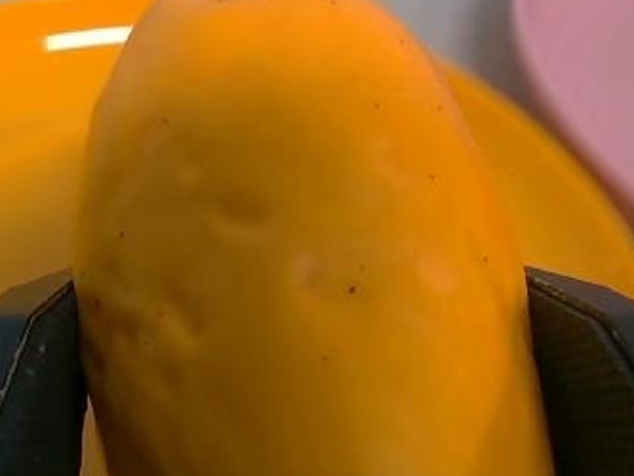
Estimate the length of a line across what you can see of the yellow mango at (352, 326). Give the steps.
Physical size ≈ 5.0 cm
Edge pixels: (87, 366), (524, 301)
Size in pixels = √((524 − 87)² + (366 − 301)²) = 442 px
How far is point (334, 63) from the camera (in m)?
0.084
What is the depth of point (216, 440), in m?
0.072
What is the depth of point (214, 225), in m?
0.077
